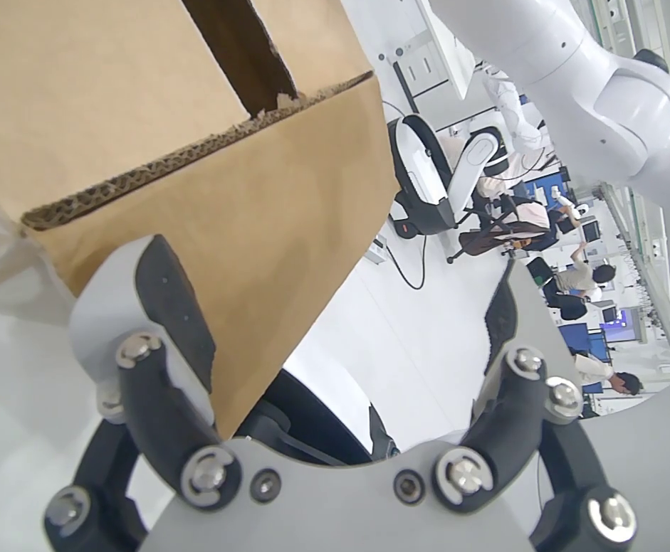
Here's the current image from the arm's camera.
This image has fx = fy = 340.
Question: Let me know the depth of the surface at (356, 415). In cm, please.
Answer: Around 92.8 cm.

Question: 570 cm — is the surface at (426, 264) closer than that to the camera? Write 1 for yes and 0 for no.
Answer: 1

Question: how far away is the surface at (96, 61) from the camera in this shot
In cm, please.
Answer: Close to 10.5 cm.

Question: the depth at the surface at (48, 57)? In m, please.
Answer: Looks like 0.093 m.

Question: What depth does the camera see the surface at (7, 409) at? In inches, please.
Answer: Roughly 7.7 in.

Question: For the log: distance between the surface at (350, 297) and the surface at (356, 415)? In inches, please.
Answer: My estimate is 29.8 in.

